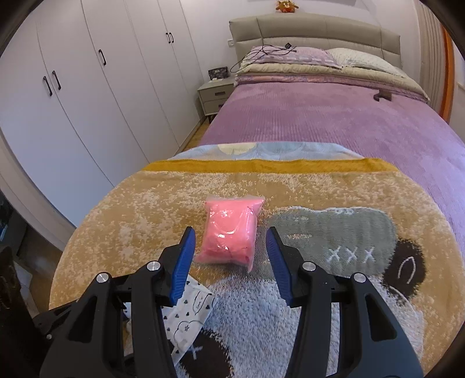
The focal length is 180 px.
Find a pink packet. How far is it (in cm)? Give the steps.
Position in the image: (230, 232)
Endpoints: (205, 225), (255, 234)
Size in pixels = √((255 − 205)² + (234 − 225)²) = 51 px
True size ≈ 4.1 cm
Distance = focal length × true size ÷ size in pixels = 180 × 4.1 ÷ 51 = 14.5 cm
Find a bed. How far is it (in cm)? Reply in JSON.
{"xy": [334, 122], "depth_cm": 59.2}
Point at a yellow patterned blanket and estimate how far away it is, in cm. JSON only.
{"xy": [139, 220], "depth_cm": 18.6}
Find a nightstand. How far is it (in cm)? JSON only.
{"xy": [216, 96], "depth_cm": 167.2}
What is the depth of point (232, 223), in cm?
13.8
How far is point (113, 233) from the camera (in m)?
0.181
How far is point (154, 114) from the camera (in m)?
1.193
